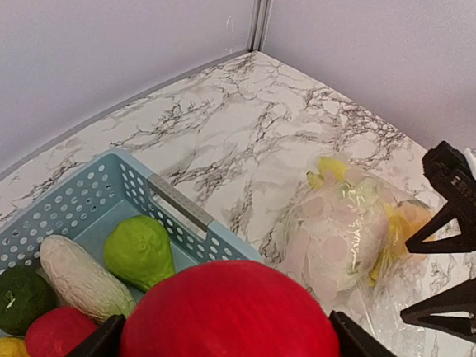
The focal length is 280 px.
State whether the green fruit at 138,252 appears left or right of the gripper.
left
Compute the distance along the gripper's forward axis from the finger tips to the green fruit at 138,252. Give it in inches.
5.3
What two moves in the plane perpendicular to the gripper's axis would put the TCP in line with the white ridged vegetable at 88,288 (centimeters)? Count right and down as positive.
-12.6, 9.0
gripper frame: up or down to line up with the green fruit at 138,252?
down
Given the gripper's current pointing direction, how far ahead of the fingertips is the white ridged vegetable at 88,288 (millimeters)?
103
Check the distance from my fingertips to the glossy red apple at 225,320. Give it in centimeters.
3.7
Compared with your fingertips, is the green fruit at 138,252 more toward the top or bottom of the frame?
top
